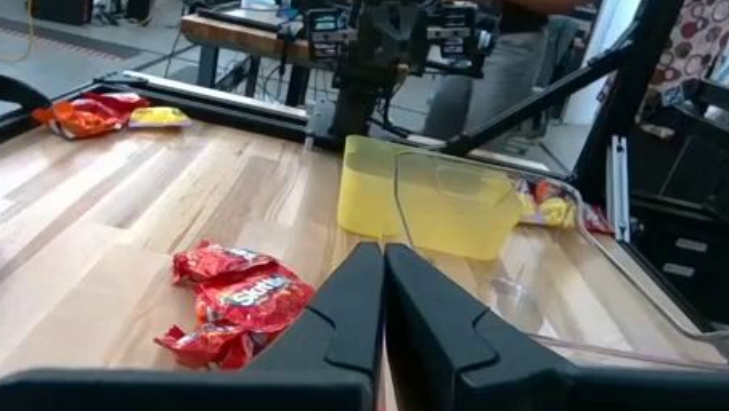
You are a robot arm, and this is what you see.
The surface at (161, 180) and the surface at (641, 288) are 525mm apart.
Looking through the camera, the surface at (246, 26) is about 1806mm away.
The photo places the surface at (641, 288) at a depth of 574mm.
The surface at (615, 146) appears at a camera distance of 740mm.
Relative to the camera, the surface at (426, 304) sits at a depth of 79mm.
